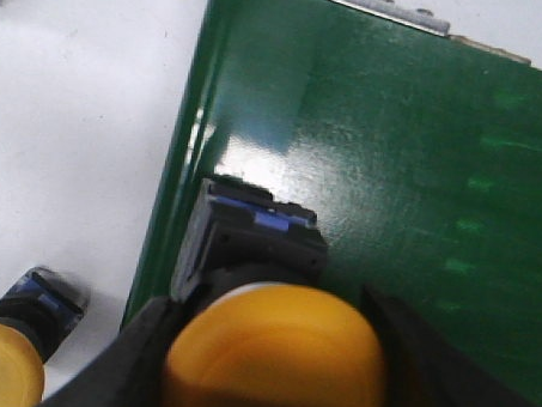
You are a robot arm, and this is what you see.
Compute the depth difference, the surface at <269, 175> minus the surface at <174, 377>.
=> The surface at <269, 175> sits 9.3 centimetres further back.
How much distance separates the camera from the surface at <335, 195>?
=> Approximately 19.7 centimetres.
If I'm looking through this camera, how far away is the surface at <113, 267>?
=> Approximately 25.5 centimetres.
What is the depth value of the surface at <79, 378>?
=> 8.7 centimetres or so.
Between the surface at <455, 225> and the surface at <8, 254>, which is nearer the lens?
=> I'd say the surface at <455, 225>.
